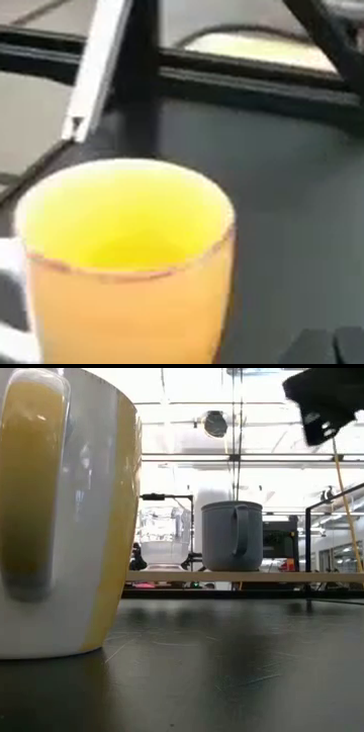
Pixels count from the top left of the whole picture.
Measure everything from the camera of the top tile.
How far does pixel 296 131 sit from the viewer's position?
592 millimetres

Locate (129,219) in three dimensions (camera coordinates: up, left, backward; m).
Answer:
(-0.017, 0.022, -0.319)

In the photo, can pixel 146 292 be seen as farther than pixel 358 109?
No

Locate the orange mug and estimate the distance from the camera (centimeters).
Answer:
(129, 301), 25.8 centimeters

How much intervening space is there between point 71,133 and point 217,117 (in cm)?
12.1

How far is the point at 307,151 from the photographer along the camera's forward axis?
1.839 ft

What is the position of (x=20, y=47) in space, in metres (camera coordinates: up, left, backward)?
(0.125, 0.149, -0.708)

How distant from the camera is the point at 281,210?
1.588 feet

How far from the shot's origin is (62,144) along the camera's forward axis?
0.57 meters

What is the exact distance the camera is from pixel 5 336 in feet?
1.04

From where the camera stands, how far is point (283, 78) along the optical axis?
64.6 centimetres

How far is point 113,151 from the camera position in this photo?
56.0 centimetres

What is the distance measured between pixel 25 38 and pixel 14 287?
0.38 m

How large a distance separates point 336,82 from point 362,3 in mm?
1623

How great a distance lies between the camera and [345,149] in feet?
1.85

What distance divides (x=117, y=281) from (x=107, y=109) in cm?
38.7
